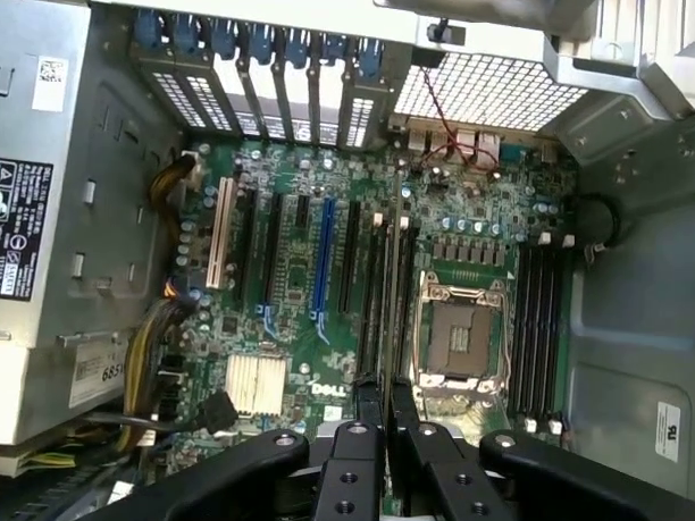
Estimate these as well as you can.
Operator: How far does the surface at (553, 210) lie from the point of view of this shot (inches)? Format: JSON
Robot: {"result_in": 14.6}
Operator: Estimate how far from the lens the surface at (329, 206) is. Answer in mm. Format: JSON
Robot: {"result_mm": 356}
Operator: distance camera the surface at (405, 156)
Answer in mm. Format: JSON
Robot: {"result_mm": 370}
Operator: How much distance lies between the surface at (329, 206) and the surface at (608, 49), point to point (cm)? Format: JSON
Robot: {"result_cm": 20.6}
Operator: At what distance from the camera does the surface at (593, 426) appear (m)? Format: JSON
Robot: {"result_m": 0.320}
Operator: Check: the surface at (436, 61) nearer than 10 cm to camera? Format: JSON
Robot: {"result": false}
